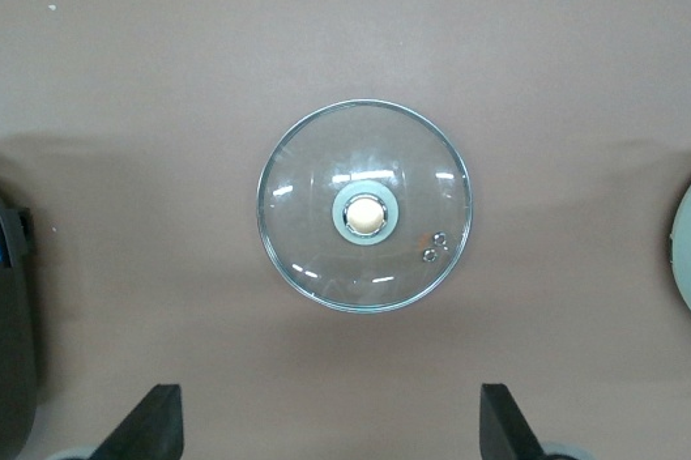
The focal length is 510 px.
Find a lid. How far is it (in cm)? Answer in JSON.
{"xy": [365, 214], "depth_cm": 50.7}
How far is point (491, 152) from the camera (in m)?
0.563
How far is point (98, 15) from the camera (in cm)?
54.8
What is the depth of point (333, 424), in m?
0.599
